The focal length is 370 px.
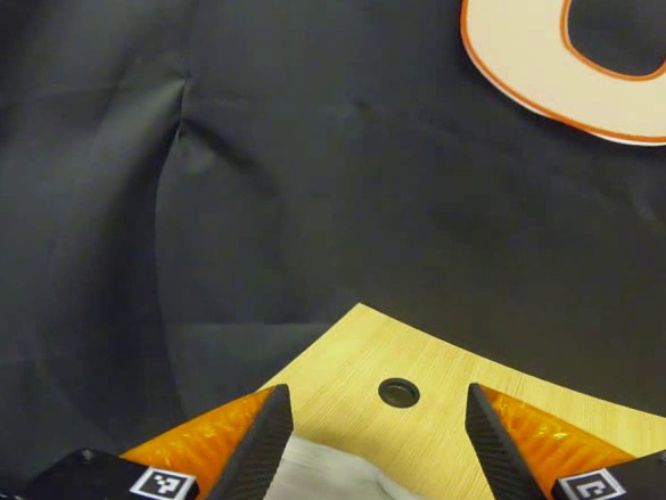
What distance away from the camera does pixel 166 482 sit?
70 millimetres

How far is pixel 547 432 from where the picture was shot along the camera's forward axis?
9.2 cm

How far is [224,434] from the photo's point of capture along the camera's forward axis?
0.107 meters

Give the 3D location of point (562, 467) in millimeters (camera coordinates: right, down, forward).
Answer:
(64, 73, 72)

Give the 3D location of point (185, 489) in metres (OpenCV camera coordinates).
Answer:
(-0.041, 0.069, 0.069)

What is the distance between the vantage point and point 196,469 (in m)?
0.085

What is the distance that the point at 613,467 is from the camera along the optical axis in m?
0.057

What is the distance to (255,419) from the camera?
119mm

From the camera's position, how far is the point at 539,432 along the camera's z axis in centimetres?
9.4

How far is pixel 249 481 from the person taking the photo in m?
0.094

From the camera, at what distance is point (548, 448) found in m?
0.083

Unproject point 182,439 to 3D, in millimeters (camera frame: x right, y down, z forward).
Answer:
(-54, 73, 102)
